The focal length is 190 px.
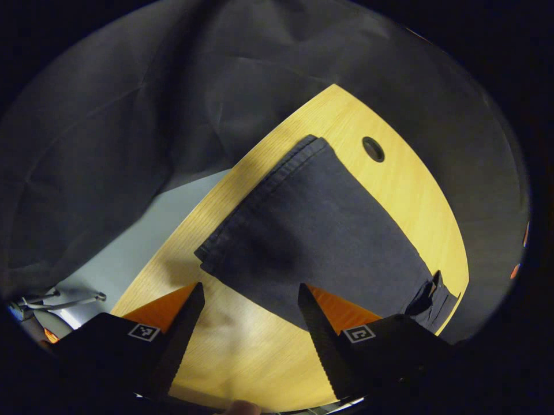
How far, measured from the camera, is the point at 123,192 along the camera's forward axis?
51.9cm

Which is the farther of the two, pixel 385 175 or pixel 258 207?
pixel 385 175

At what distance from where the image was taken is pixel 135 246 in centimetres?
75.5

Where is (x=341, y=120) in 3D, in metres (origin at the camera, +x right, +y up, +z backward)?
(0.132, 0.190, -0.308)

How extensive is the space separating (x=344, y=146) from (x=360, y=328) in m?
0.297

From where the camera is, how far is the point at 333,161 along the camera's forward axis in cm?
26.3

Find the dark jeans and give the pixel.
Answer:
(322,230)

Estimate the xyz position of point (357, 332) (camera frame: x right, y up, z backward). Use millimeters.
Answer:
(47, -75, -71)

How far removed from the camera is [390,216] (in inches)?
11.61

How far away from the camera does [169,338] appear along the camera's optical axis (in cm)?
6.2

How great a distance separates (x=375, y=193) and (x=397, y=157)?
162 mm

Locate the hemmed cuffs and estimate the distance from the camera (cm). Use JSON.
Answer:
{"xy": [258, 201], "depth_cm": 22.3}

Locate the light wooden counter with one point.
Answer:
(253,352)

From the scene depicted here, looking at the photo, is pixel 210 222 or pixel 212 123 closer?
pixel 210 222

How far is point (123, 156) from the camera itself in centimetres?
39.8

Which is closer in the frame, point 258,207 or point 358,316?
point 358,316

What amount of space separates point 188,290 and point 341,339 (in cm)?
12.4

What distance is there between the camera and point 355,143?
0.302 m

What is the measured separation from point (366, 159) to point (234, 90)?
0.426 metres

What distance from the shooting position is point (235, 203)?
0.704ft
